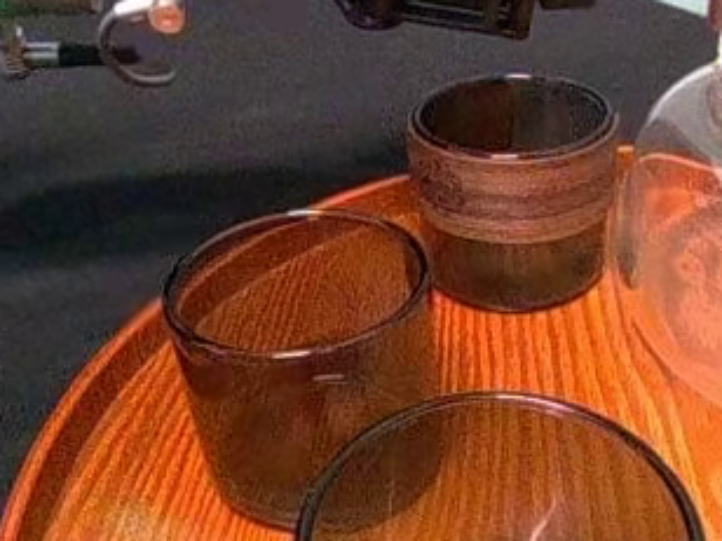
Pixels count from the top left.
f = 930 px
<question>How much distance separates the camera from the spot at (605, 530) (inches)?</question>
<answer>7.0</answer>
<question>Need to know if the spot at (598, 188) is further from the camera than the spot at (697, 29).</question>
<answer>No</answer>
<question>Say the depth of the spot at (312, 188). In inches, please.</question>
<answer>16.4</answer>
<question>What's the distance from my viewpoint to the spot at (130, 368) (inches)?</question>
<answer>11.9</answer>
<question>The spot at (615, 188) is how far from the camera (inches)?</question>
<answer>11.7</answer>
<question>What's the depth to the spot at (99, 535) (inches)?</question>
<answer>9.8</answer>
